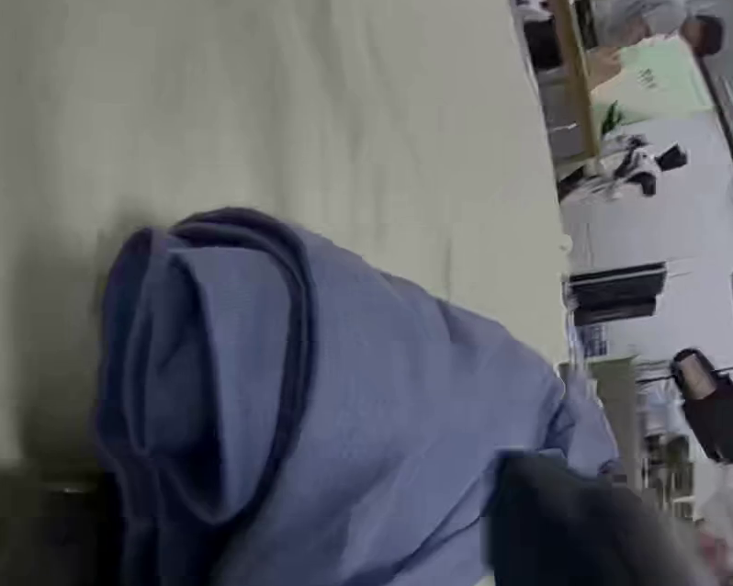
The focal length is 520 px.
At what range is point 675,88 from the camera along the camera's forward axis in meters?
4.504

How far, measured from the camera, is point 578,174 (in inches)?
173.60

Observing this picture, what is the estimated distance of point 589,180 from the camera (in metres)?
4.140

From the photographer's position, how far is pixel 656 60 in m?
4.723

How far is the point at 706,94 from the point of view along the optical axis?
4.347m

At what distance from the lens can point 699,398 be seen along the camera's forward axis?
0.394 metres
